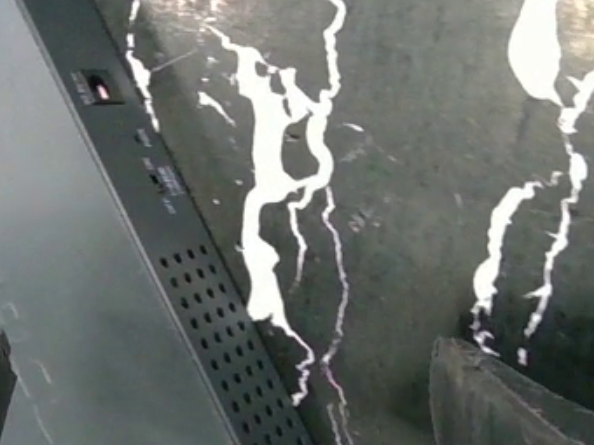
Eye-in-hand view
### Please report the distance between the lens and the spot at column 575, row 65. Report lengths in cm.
About 13.9 centimeters

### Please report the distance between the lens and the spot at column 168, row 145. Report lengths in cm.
About 18.4 centimeters

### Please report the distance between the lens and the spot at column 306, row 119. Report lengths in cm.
About 16.5 centimeters

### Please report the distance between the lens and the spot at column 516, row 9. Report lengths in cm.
About 14.2 centimeters

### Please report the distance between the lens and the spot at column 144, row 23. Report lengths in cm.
About 18.2 centimeters

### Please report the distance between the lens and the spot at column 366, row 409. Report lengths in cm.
About 16.9 centimeters

